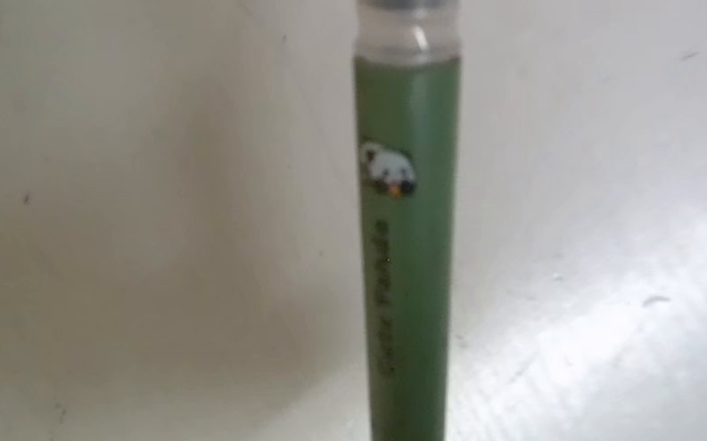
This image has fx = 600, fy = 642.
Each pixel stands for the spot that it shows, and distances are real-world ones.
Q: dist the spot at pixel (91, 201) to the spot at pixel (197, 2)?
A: 4.4 centimetres.
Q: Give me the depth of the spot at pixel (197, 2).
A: 11.8 centimetres.
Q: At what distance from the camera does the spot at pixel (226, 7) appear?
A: 11.8 centimetres.
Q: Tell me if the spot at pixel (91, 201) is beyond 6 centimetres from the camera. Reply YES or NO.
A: YES.
